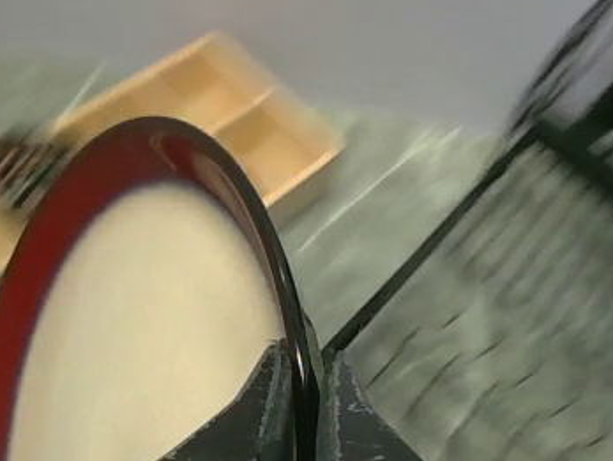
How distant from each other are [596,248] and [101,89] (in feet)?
1.541

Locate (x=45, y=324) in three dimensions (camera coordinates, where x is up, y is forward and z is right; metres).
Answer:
(-0.036, 0.263, -0.098)

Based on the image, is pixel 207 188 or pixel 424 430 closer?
pixel 207 188

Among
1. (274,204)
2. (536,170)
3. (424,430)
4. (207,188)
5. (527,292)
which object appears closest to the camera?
(207,188)

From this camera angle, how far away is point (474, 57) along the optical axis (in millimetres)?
607

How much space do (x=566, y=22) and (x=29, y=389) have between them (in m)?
0.496

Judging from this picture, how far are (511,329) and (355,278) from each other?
135mm

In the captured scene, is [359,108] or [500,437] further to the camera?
[359,108]

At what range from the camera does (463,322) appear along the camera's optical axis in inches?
21.79

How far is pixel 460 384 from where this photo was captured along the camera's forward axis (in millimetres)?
521

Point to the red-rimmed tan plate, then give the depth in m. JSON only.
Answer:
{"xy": [135, 331], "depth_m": 0.228}

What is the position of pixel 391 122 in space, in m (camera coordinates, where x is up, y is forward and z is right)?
(0.102, 0.666, 0.082)

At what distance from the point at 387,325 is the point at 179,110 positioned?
251 mm

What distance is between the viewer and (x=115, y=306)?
23.7 centimetres

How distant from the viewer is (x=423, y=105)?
657 millimetres

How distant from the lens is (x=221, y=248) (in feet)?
0.658

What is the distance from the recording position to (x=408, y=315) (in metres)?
0.545

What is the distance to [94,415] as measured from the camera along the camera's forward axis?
0.769 ft
